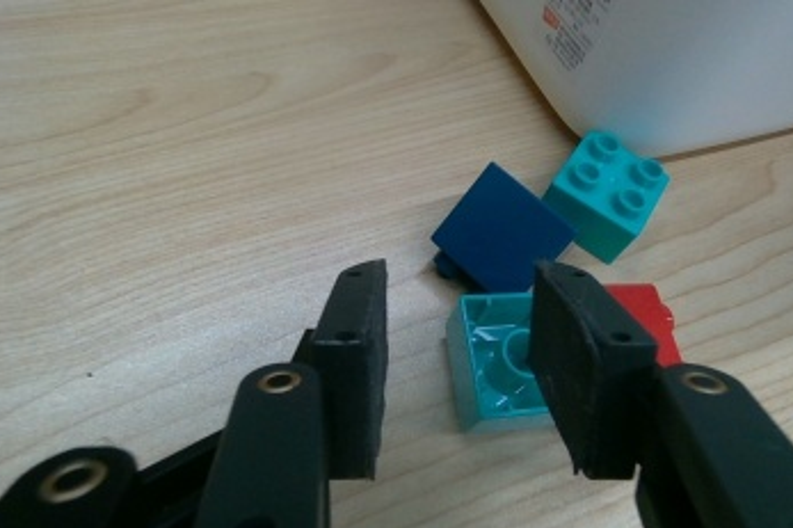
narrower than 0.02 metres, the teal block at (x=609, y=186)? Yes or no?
No

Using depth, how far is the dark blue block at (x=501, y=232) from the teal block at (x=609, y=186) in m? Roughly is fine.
0.05 metres

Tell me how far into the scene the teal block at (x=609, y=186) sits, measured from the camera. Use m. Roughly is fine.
0.16 metres

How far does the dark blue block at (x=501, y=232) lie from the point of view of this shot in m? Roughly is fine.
0.14 metres

